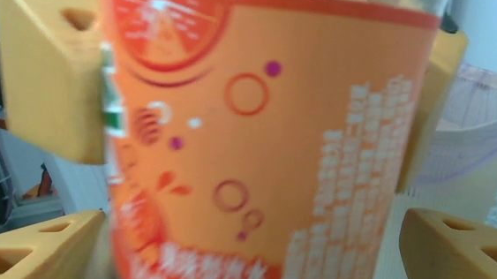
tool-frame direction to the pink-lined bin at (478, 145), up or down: down
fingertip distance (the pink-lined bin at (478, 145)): 39.1 cm
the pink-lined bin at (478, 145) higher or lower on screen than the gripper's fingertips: higher
